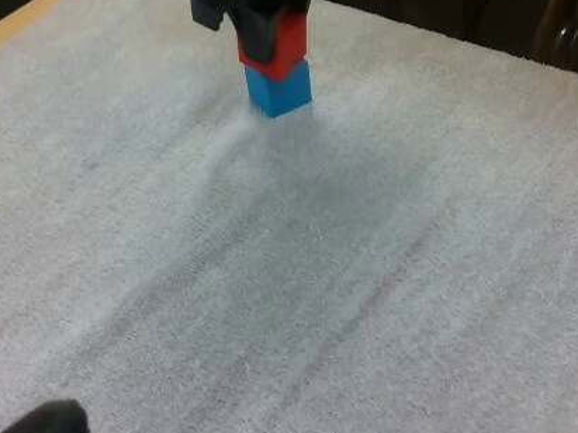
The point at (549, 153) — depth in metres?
0.535 meters

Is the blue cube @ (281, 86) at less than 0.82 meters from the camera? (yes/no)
yes

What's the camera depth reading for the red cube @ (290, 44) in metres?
0.520 meters

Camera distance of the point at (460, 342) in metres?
0.432 meters

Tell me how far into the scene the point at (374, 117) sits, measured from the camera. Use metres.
0.575 meters

